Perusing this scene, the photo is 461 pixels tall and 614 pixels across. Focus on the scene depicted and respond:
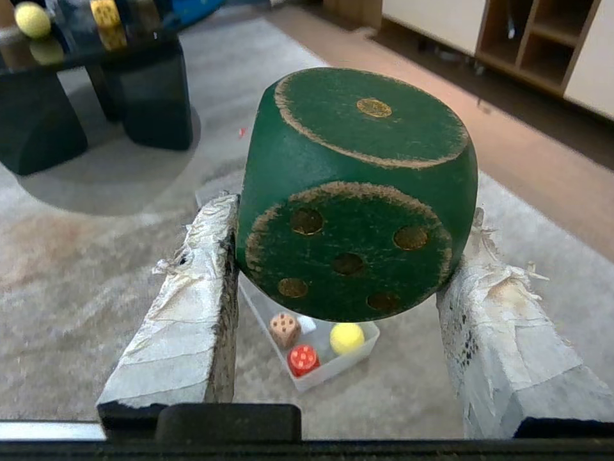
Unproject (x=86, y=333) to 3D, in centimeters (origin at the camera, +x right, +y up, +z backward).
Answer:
(-46.4, -21.7, -85.3)

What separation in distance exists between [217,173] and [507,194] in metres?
0.818

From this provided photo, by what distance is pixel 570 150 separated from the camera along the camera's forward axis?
1.258 meters

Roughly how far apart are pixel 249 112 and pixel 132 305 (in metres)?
0.862

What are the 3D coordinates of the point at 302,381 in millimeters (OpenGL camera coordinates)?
(-9, -265, -719)

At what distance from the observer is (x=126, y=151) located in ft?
4.424

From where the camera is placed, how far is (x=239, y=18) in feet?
7.514

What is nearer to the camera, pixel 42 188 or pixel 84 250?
pixel 84 250

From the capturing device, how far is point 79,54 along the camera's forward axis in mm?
828

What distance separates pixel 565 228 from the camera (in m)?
1.026

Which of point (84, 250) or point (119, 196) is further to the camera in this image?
point (119, 196)

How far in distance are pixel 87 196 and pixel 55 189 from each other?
0.125 meters

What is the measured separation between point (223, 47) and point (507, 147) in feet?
4.549

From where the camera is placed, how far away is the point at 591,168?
1192mm

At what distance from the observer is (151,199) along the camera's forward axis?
1.163m

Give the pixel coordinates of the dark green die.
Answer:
[355, 191]

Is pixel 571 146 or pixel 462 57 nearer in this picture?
pixel 571 146

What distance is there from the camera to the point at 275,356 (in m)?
0.799
